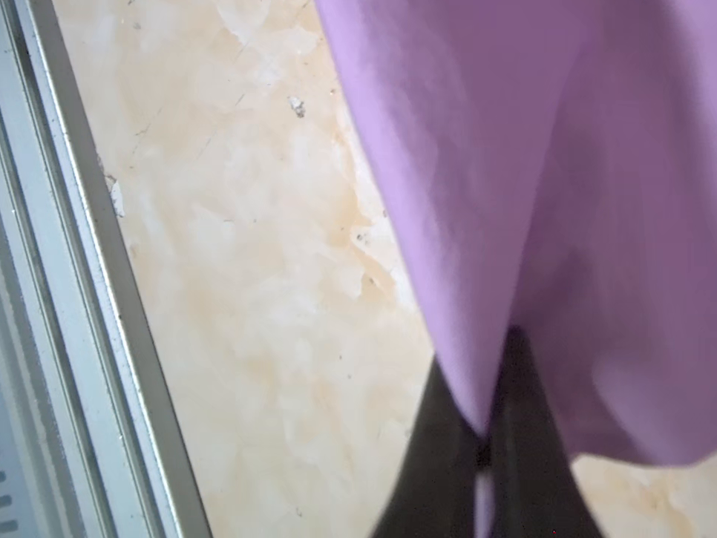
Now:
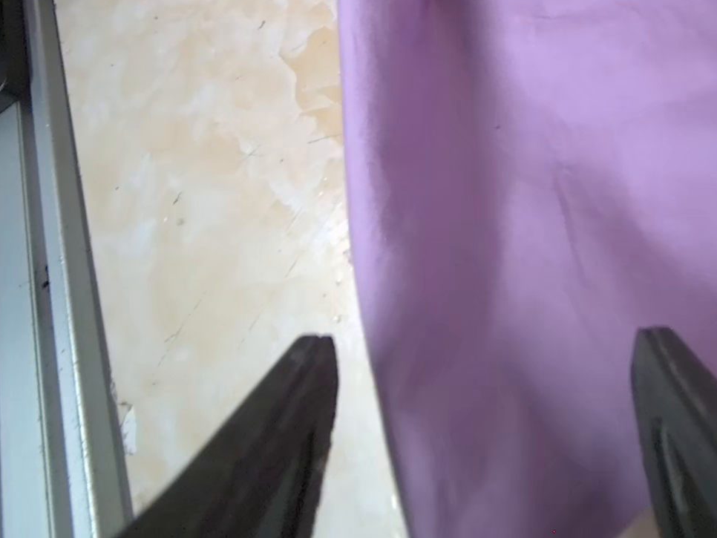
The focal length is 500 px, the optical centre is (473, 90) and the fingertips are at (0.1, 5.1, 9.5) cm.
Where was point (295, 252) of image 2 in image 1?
[244, 85]
